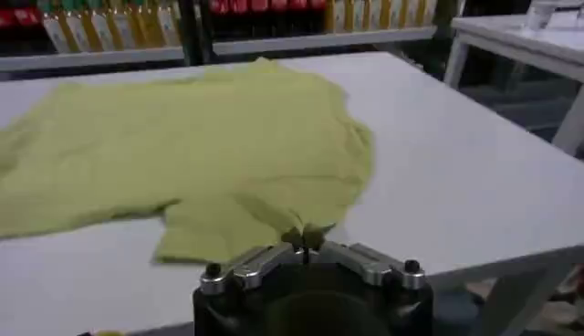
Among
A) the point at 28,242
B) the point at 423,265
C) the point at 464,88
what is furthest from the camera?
the point at 464,88

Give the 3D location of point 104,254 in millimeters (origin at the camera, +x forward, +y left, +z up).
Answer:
(248, 159, -66)

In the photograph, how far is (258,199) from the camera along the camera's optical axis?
29.1cm

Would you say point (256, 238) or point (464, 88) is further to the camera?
point (464, 88)

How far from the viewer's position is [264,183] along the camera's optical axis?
31.5 centimetres

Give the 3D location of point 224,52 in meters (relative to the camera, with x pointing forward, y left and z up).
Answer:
(1.122, 0.264, 0.451)

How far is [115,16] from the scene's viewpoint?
1023mm

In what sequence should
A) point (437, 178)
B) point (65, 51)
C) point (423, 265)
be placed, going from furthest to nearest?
point (65, 51)
point (437, 178)
point (423, 265)

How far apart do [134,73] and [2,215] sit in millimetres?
432

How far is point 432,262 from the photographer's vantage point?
9.31 inches

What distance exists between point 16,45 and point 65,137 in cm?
97.4

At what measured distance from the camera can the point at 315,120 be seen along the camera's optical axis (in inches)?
17.24

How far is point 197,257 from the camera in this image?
24.1 centimetres

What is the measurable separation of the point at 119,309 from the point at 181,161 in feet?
0.610

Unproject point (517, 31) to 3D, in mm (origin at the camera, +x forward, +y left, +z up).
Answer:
(892, -663, 424)

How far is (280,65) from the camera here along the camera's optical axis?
2.147 feet

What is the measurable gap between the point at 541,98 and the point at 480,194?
8.647ft

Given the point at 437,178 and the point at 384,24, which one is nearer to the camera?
the point at 437,178

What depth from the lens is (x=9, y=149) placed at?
0.388 m

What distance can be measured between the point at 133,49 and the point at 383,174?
1105mm

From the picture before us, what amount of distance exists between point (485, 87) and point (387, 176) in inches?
105.05

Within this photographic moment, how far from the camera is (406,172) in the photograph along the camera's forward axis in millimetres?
335

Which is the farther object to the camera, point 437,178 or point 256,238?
point 437,178
